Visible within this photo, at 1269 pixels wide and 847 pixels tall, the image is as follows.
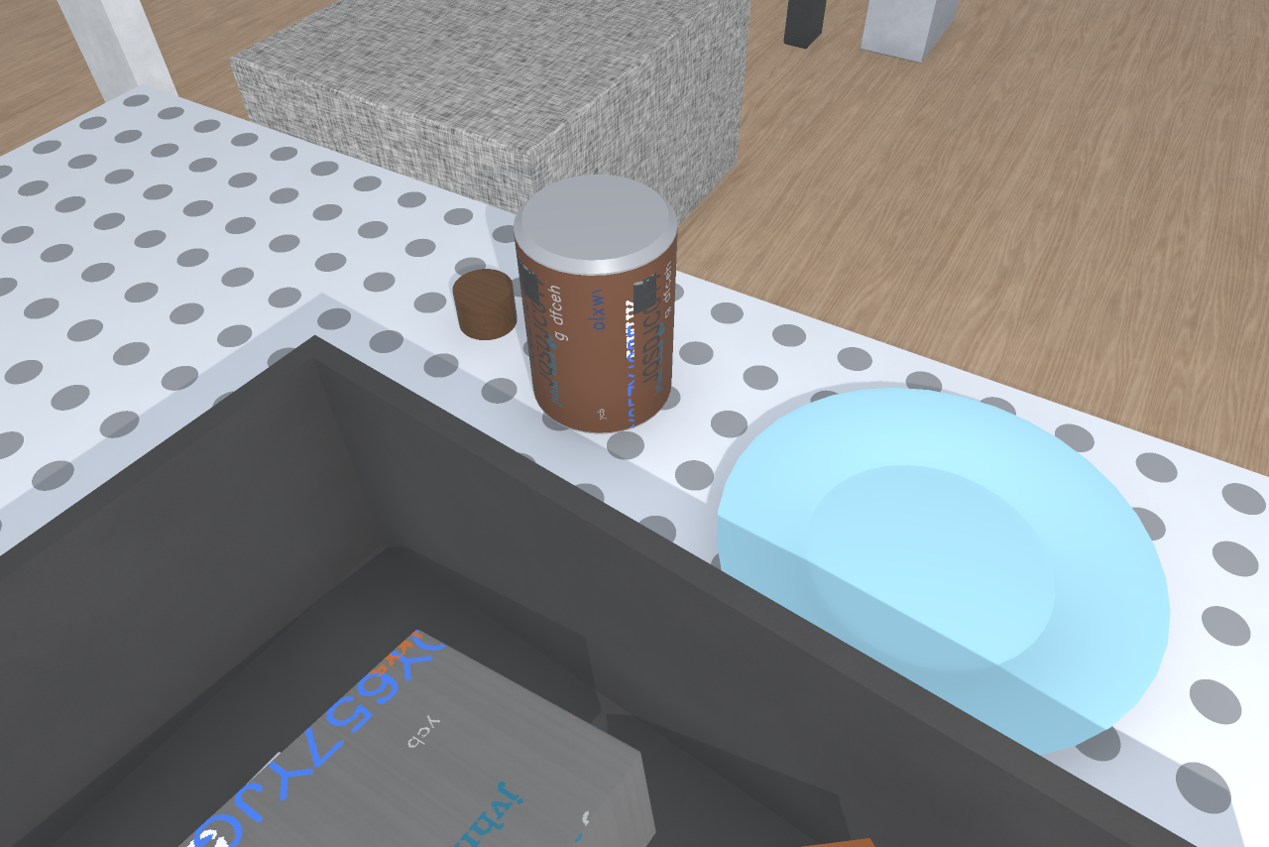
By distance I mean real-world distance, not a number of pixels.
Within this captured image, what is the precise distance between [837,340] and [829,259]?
109.2 centimetres

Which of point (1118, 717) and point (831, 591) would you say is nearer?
point (1118, 717)

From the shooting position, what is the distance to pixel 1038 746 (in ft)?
1.077

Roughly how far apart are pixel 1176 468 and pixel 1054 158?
1542mm

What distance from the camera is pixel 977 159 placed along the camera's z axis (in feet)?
5.775

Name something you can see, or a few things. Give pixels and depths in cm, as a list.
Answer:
- plate [955, 556]: 39.9 cm
- can [598, 300]: 38.5 cm

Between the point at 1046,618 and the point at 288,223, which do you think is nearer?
the point at 1046,618

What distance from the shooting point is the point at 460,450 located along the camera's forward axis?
294mm

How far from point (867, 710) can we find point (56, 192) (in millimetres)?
632

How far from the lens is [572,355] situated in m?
0.412

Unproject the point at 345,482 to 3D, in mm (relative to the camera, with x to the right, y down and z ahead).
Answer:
(-120, 24, 366)

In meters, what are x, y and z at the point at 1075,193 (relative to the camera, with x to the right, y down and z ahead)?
(0.835, -0.435, 1.677)

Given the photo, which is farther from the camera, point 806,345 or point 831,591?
point 806,345

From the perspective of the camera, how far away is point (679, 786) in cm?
33.2

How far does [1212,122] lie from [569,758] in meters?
2.155

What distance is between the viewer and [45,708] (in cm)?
29.0

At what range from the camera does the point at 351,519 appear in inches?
14.97

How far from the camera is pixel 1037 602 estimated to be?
383 mm
